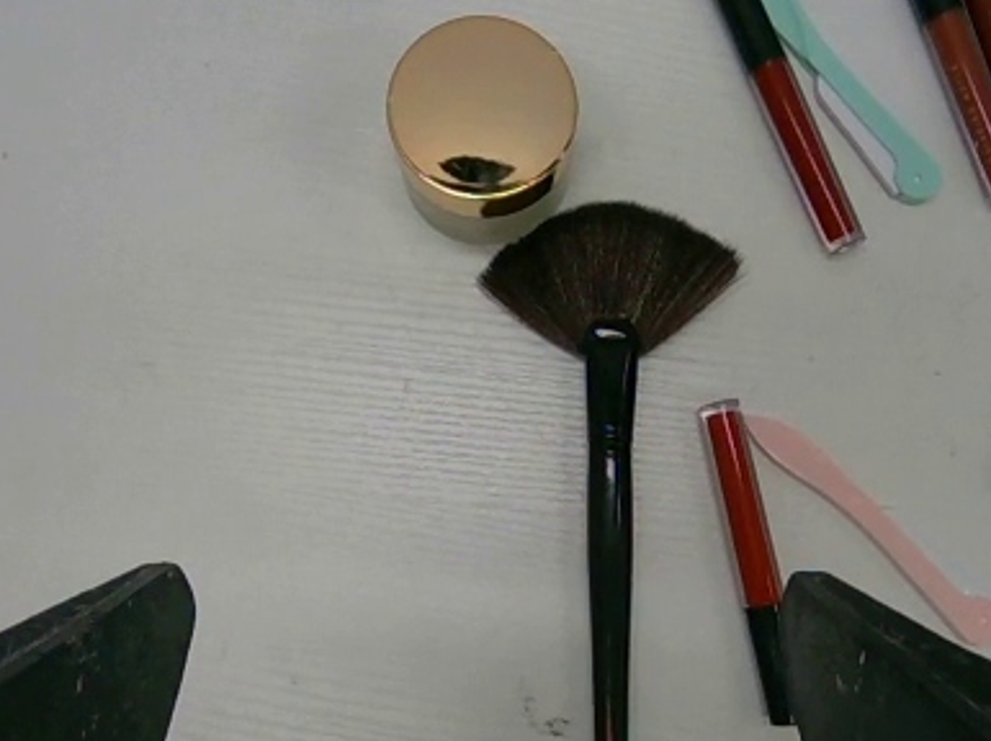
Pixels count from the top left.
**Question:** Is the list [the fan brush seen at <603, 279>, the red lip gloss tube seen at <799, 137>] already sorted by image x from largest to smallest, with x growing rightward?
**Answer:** no

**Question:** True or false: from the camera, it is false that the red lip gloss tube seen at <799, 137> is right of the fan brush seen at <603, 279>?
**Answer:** false

